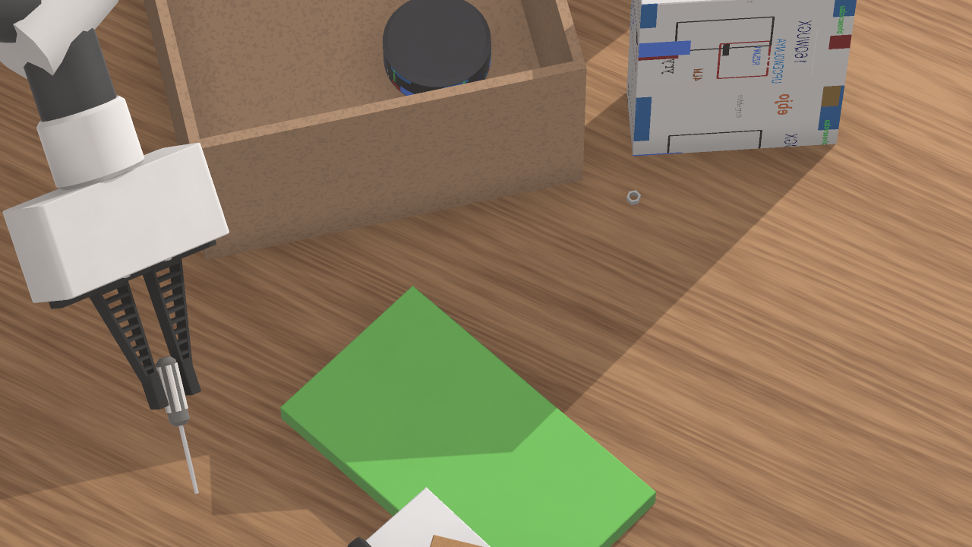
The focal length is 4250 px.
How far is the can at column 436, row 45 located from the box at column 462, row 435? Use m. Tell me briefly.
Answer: About 0.33 m.
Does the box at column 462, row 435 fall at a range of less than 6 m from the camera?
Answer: Yes
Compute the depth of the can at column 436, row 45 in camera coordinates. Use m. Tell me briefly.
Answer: It's roughly 3.32 m from the lens.
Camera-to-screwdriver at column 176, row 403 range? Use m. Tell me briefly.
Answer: 2.81 m from the camera.
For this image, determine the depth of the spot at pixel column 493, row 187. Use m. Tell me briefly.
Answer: I'd estimate 3.28 m.
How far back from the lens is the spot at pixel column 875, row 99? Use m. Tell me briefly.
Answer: 3.34 m, roughly.
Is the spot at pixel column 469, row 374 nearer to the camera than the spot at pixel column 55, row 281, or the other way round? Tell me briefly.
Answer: The spot at pixel column 55, row 281, it seems.
